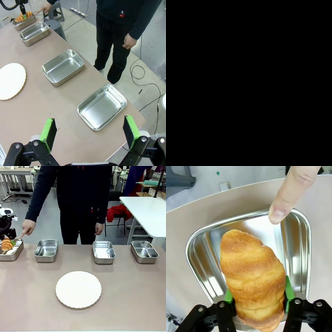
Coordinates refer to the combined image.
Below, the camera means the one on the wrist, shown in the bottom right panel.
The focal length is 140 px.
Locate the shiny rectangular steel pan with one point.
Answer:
(197,255)

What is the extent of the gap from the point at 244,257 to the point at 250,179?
37.55 inches

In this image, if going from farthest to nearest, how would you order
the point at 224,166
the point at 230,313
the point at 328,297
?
the point at 224,166, the point at 328,297, the point at 230,313

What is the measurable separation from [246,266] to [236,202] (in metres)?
0.092

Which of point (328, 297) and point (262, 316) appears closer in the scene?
point (262, 316)

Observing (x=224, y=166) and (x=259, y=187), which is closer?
(x=259, y=187)

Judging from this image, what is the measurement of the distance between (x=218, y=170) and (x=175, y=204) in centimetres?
42.9

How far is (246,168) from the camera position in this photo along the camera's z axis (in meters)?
0.861

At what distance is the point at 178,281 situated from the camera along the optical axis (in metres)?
0.205

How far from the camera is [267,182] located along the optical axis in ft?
0.498

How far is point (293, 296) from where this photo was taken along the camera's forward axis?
10.6 cm

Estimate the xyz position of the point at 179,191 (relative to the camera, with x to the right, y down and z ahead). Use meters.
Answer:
(-0.539, -0.449, 0.890)

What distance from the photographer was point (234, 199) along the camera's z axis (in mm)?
158

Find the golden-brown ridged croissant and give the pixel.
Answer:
(251, 275)

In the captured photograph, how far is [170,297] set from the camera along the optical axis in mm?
1358

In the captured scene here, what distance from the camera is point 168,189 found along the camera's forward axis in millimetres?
607

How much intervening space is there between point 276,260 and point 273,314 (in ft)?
0.160

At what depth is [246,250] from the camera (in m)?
0.103

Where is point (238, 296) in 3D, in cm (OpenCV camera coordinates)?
(-0.9, 3.9, 10.7)
